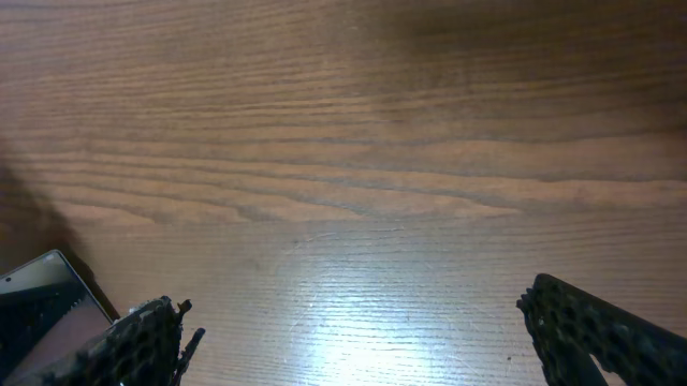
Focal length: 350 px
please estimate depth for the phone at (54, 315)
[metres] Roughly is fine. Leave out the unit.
0.30
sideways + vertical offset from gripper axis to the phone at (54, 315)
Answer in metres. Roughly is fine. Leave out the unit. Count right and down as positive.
-0.25, 0.15
